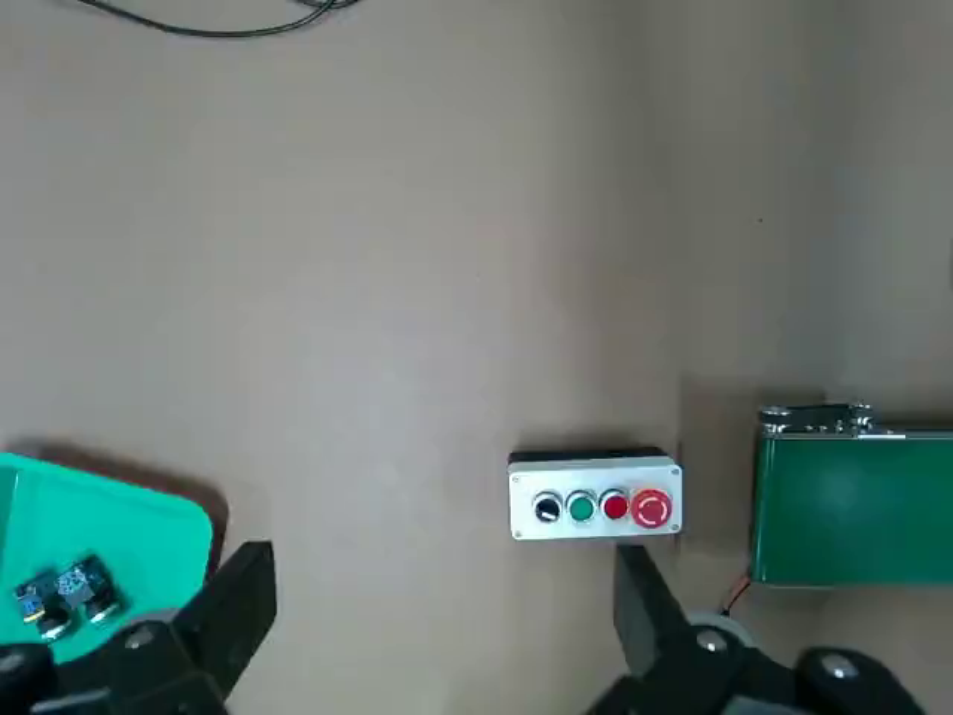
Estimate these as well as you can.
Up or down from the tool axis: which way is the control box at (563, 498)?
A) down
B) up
A
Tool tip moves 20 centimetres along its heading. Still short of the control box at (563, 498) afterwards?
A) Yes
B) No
A
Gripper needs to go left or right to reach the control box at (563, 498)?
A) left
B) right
B
